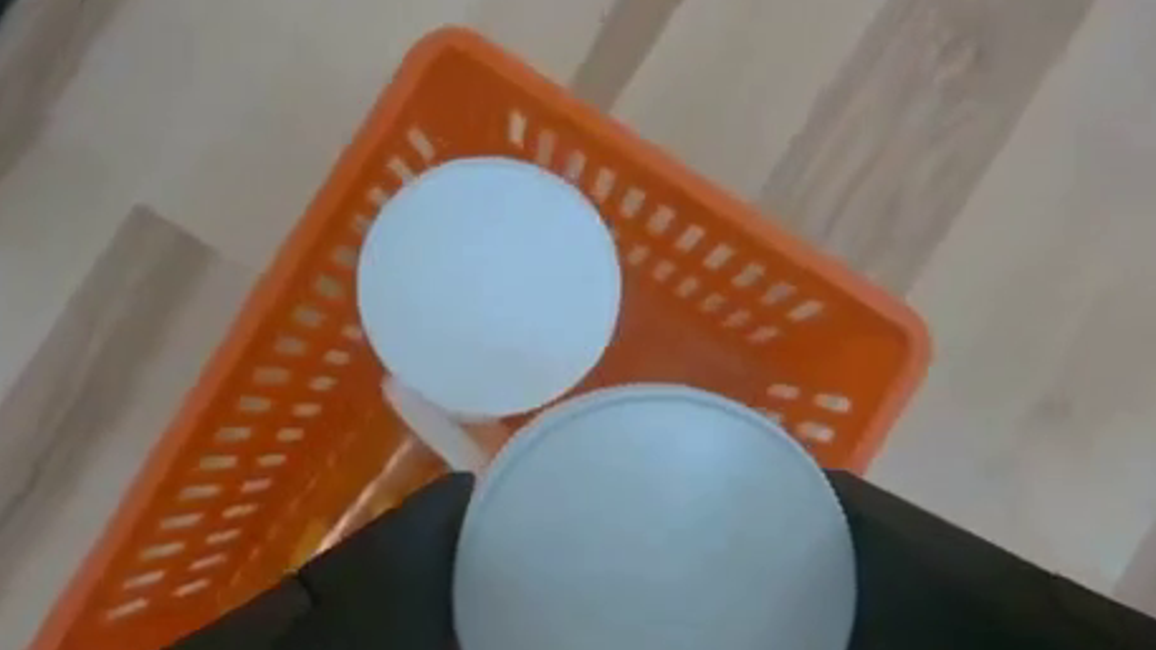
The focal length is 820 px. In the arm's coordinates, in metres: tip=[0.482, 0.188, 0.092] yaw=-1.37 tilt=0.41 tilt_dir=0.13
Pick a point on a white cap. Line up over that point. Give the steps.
White cap: pixel (656, 572)
Going straight down, the gripper lands at: (643, 501)
Offset right in the image ≈ -0.001 m
Offset up in the image ≈ -0.006 m
Image right, in the arm's axes = (cos(yaw), sin(yaw)) = (cos(-1.37), sin(-1.37)) = (0.199, -0.980)
Image up, in the arm's axes = (-sin(yaw), cos(yaw)) = (0.980, 0.199)
Move = offset right × image right + offset up × image up = -0.001 × (0.199, -0.980) + (-0.006) × (0.980, 0.199) = (-0.006, 0.000) m
Goal = tip + move = (0.482, 0.188) + (-0.006, 0.000) = (0.476, 0.188) m
Length of the move = √((-0.006)² + 0.000²) = 0.006 m
Lined up before moving (within 0.02 m)? 0.006 < 0.02, so yes
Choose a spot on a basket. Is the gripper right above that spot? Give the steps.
Basket: pixel (287, 456)
Going straight down, the gripper lands at: (643, 501)
Offset right in the image ≈ -0.073 m
Offset up in the image ≈ 0.001 m
Image right, in the arm's axes = (cos(yaw), sin(yaw)) = (cos(-1.37), sin(-1.37)) = (0.199, -0.980)
Image up, in the arm's axes = (-sin(yaw), cos(yaw)) = (0.980, 0.199)
Move = offset right × image right + offset up × image up = -0.073 × (0.199, -0.980) + 0.001 × (0.980, 0.199) = (-0.014, 0.072) m
Goal = tip + move = (0.482, 0.188) + (-0.014, 0.072) = (0.468, 0.260) m
Length of the move = √((-0.014)² + 0.072²) = 0.073 m
Lined up (within 0.02 m)? 0.073 ≥ 0.02, so no
